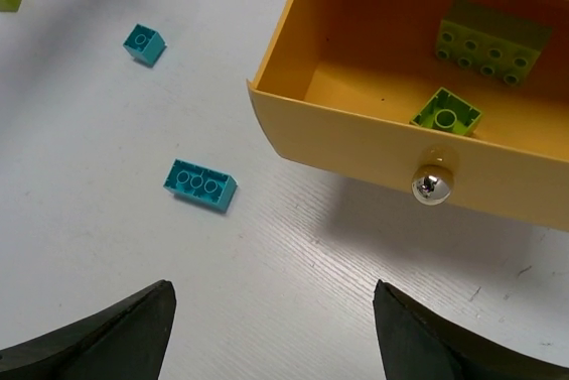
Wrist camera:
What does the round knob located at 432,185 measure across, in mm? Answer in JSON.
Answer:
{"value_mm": 21}
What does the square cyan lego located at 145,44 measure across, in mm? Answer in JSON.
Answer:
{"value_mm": 41}
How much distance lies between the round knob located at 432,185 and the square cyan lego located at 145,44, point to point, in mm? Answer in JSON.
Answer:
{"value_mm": 390}
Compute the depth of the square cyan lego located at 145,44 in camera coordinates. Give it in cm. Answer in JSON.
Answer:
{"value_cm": 44.7}
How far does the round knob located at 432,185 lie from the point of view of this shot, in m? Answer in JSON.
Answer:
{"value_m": 0.215}
